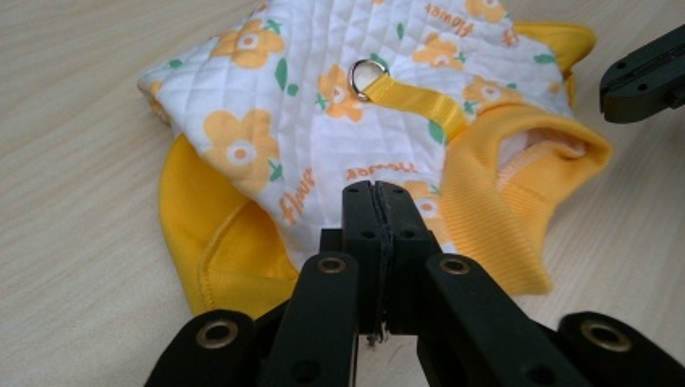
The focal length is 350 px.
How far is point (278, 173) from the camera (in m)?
0.104
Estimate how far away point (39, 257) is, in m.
0.128
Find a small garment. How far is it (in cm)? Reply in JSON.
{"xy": [281, 141], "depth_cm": 11.3}
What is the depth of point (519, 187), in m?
0.154
